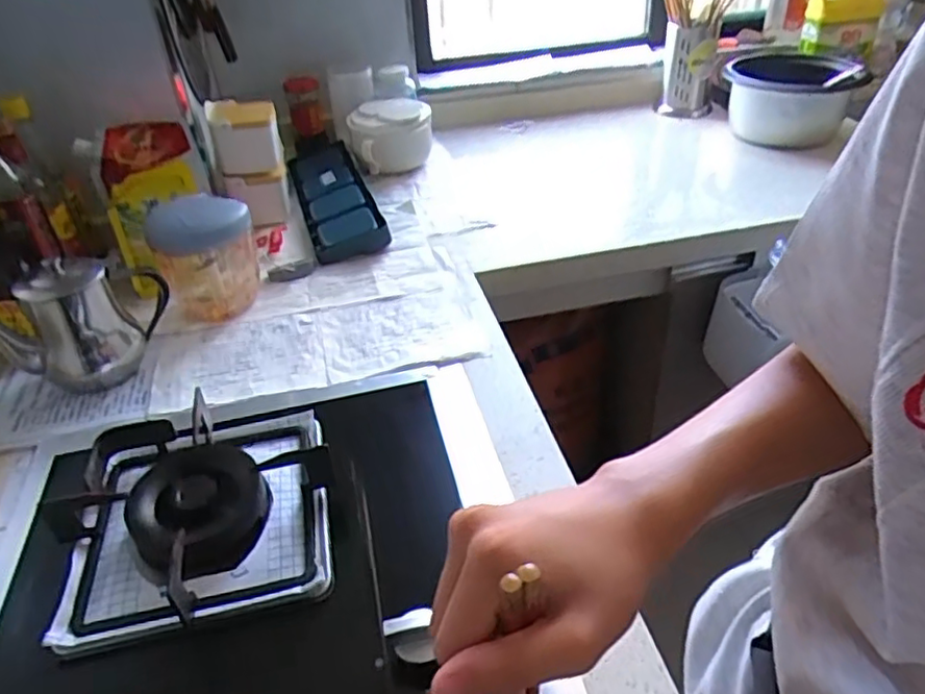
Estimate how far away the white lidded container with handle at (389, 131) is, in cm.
117.1
